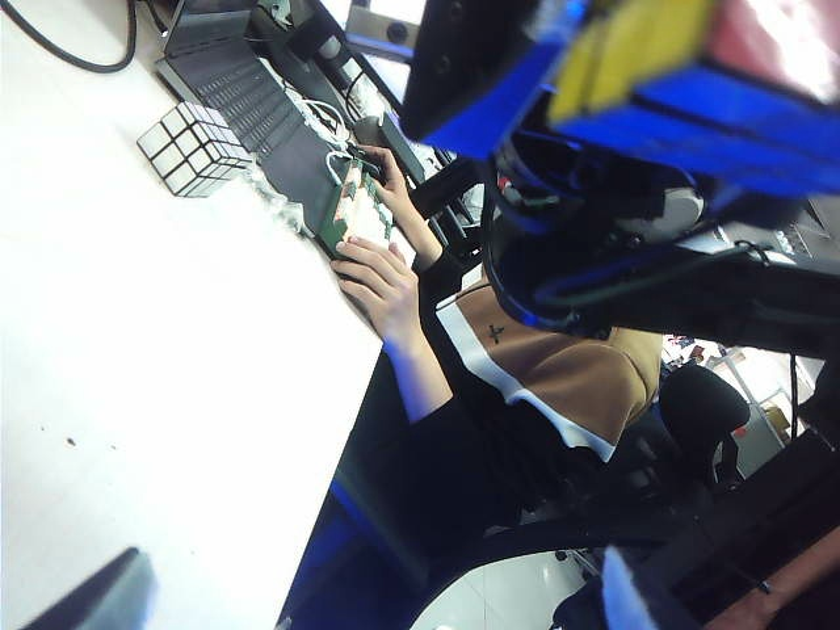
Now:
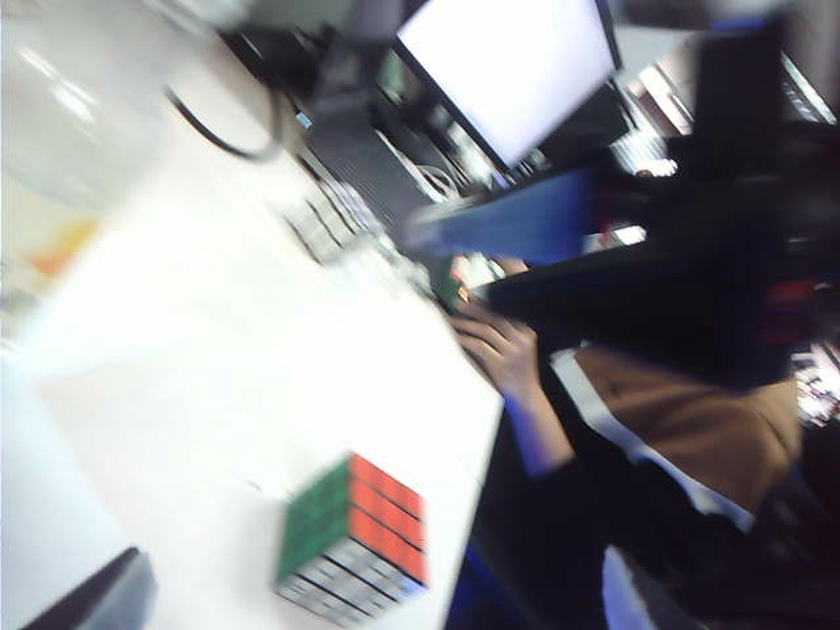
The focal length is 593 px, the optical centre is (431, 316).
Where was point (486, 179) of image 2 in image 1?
[381, 119]
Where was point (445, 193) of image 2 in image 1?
[333, 129]
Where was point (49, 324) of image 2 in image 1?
out of view
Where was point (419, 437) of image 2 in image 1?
[286, 382]
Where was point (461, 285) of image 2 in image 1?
[345, 228]
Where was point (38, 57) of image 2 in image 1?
out of view
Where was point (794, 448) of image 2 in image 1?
[655, 388]
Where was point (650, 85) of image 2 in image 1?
hidden
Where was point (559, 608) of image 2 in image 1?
[436, 543]
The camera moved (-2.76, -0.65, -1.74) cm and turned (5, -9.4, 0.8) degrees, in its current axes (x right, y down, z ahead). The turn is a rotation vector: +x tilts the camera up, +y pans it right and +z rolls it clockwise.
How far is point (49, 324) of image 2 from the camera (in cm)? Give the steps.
Match in image 1: out of view, so can't triangulate
Depth ≈ 29.5 cm
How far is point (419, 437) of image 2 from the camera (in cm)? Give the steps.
Match in image 1: (286, 382)
Lens distortion: small
Corrected for the turn = (286, 382) rotated by (-5, 9.4, -0.8) degrees = (386, 434)
Shift in x = 386 − 419 = -33 px
Pixels from centre = 386 − 431 = -45 px
Depth = (focal length × move right − pixels from centre × move ahead) ÷ shift = (593 × (-2.76) − (-45) × (-1.74)) ÷ (-33) = (-1636.68 − 78.3) ÷ (-33) = -1714.98 ÷ (-33) = 52.0 cm
